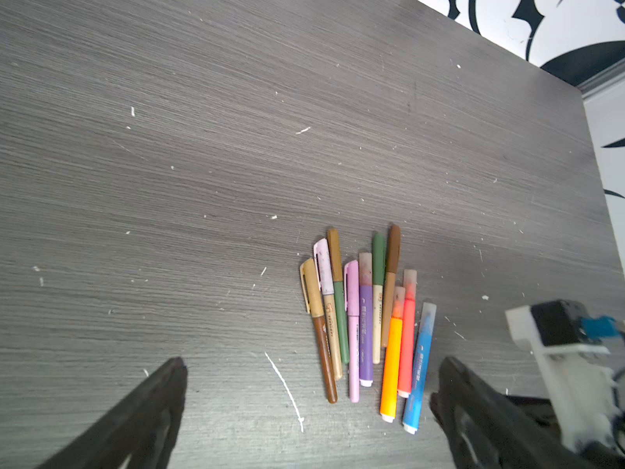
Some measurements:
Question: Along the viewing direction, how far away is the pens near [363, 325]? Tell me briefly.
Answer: 11.7 inches from the camera.

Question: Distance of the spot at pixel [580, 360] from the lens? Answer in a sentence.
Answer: Its depth is about 7.6 inches.

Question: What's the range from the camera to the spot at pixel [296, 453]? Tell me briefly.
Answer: Roughly 10.0 inches.

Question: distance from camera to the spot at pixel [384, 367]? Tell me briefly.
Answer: 11.9 inches.

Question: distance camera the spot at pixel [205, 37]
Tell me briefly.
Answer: About 12.3 inches from the camera.

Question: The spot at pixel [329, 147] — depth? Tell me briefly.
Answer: 13.5 inches, roughly.

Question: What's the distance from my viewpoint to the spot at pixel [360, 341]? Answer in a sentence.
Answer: It's 11.6 inches away.

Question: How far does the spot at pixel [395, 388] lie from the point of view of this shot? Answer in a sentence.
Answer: It's 11.5 inches away.

